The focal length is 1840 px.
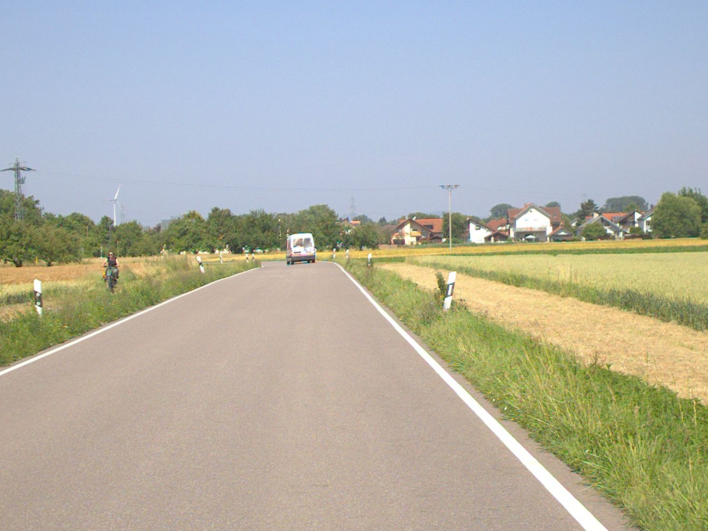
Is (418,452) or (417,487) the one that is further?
(418,452)

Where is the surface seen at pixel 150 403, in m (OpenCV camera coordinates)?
(-1.96, 1.32, 17.69)

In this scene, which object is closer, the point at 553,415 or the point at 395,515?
the point at 395,515

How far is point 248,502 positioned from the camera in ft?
35.4

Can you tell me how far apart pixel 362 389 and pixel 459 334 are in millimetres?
7386

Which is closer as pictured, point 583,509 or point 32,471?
point 583,509

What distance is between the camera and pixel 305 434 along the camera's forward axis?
1469 centimetres

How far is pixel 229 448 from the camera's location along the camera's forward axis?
13.7 metres

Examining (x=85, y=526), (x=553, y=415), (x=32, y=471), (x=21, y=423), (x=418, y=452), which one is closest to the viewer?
(x=85, y=526)

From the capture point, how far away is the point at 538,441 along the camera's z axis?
563 inches

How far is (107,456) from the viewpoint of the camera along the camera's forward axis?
1335 centimetres

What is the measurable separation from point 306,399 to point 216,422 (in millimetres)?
2428

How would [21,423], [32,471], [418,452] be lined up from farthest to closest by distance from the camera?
[21,423]
[418,452]
[32,471]

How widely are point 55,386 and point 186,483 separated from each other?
31.3 feet

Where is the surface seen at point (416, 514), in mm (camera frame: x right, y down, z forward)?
(356, 1401, 10443)

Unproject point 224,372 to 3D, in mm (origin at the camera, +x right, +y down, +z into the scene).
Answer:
(-1516, 1241, 21536)

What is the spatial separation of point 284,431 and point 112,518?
4681mm

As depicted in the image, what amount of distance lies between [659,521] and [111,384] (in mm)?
11547

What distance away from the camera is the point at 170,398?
18.3 metres

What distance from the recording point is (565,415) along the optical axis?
1404 centimetres

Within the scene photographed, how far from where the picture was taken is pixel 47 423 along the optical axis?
53.7 feet

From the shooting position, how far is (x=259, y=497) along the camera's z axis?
11052 millimetres

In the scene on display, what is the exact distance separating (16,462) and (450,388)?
6901 millimetres
